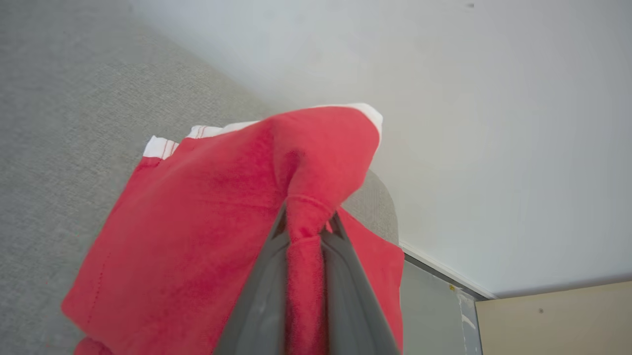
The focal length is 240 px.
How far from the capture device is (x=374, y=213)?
324mm

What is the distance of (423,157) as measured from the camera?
1.528 ft

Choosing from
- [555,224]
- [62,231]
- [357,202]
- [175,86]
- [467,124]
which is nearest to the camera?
[62,231]

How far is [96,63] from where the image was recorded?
0.661ft

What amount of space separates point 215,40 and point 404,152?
0.380m

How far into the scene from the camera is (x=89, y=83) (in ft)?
0.622

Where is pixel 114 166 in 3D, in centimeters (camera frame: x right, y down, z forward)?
(-14.6, -2.3, 17.2)

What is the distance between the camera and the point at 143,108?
20.7 centimetres

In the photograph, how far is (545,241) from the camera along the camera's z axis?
0.574 metres

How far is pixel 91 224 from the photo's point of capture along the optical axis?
5.91 inches

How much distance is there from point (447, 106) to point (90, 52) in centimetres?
45.2

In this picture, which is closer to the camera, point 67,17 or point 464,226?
point 67,17

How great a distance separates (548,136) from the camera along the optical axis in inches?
15.19

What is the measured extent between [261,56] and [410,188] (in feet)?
1.271

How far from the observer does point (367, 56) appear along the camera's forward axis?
35.6cm

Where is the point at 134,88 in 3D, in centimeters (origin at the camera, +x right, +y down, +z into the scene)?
(-16.2, -9.9, 21.0)

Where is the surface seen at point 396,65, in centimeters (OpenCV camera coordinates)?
(12.0, -19.9, 35.7)

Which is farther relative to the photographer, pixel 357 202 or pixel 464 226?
pixel 464 226

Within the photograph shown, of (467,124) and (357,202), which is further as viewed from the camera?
(467,124)

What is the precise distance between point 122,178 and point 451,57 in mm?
413

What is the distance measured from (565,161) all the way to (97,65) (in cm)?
67.0

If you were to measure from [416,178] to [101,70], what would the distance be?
1.658ft

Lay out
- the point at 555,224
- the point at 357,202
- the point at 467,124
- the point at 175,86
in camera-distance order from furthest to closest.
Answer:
the point at 555,224
the point at 467,124
the point at 357,202
the point at 175,86
